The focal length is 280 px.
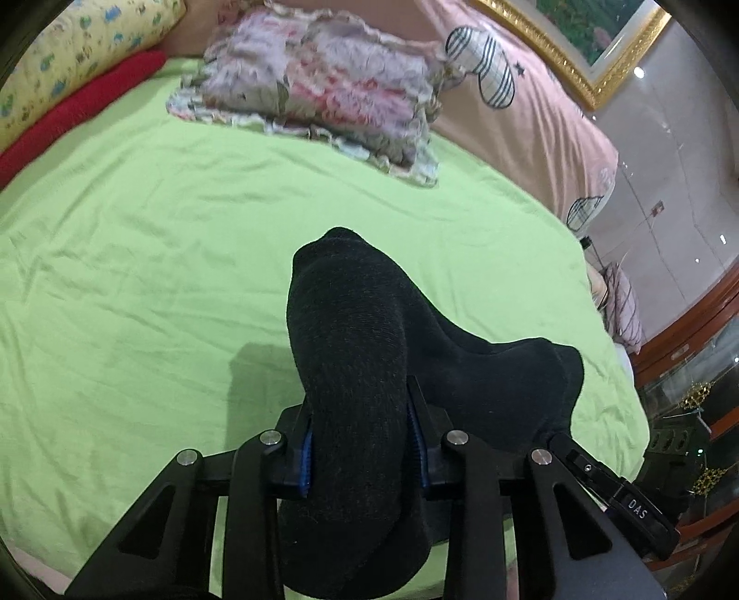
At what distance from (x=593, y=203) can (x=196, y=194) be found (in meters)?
0.982

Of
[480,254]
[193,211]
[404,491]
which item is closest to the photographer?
[404,491]

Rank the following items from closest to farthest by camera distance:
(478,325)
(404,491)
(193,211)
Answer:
(404,491) < (193,211) < (478,325)

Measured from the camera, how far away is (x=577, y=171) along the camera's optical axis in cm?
55.9

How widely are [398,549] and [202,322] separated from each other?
18.5 centimetres

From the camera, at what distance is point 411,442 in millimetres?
86

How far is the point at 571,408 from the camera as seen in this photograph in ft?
0.518

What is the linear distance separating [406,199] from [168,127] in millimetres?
359

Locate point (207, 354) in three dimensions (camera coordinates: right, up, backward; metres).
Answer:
(-0.108, -0.031, -0.173)

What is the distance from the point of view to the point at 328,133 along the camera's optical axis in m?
0.360

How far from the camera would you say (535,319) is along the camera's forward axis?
376 mm

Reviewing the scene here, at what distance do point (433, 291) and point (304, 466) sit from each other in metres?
0.272

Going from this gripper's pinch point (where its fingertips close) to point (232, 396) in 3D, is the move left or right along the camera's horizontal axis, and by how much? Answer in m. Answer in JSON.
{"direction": "left", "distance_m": 0.087}

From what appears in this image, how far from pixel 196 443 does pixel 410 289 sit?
0.159 metres

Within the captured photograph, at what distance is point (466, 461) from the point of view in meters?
0.065

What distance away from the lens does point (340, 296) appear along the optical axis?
0.111 m

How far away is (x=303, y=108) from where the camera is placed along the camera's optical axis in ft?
1.079

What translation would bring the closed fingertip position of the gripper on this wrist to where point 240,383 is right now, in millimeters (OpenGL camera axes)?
(-83, -15, -45)

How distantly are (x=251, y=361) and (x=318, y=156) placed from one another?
0.950 ft

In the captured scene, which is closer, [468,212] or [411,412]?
[411,412]

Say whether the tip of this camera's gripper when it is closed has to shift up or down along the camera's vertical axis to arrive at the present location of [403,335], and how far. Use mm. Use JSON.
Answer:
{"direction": "up", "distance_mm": 24}

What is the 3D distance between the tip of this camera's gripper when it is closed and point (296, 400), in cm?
8.2

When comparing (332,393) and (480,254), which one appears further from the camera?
(480,254)

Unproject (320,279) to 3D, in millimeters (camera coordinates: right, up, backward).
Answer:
(-18, 13, -119)

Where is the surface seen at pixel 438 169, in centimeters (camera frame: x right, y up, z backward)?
(13.8, 26.0, -46.9)

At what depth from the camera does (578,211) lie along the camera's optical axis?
0.646 metres

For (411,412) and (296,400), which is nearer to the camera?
(411,412)
